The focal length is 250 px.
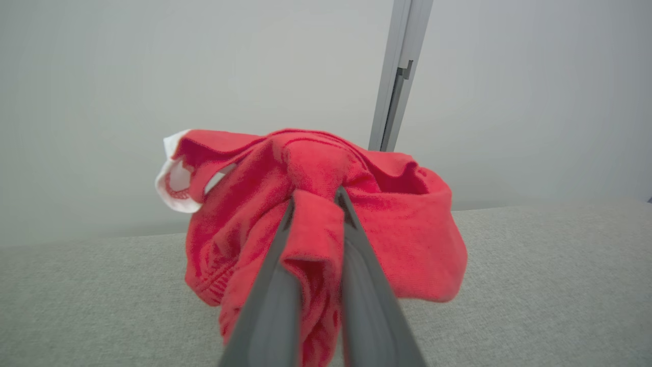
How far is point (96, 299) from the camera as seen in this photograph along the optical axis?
0.209 m

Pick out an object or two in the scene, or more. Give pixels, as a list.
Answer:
- garment (326,204)

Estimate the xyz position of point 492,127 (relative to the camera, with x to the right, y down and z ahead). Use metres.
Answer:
(0.382, -0.109, 0.562)

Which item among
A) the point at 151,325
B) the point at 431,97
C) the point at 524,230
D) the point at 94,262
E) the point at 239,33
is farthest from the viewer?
the point at 431,97

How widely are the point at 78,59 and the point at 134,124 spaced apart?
126mm

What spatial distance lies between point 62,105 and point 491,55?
2.589ft

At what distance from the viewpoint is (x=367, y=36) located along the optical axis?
43.0 centimetres

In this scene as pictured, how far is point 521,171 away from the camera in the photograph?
64.3 centimetres

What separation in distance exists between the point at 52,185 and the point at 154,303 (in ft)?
1.505

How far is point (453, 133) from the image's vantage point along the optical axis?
1.846ft

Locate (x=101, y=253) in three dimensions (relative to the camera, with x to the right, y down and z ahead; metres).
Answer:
(-0.237, 0.083, 0.255)

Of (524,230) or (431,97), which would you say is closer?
(524,230)

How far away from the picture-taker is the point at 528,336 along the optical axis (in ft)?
0.639

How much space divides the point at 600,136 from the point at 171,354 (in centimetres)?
95.0

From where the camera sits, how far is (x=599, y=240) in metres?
0.297

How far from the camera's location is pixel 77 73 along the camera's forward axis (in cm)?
39.5

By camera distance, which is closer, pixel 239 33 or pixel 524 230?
pixel 524 230

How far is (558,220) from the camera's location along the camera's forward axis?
1.094ft
